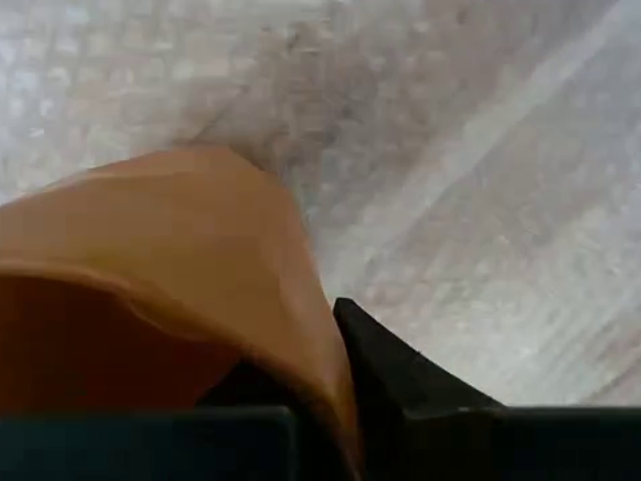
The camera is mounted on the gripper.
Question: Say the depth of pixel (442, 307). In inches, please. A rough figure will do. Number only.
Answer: 7

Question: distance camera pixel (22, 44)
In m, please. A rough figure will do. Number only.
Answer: 0.12

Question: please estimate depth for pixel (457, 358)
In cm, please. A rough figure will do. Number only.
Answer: 20

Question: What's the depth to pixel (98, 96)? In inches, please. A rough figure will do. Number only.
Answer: 5

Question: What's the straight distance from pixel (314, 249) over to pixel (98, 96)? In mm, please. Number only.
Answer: 90

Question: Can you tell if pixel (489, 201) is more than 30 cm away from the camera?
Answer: no

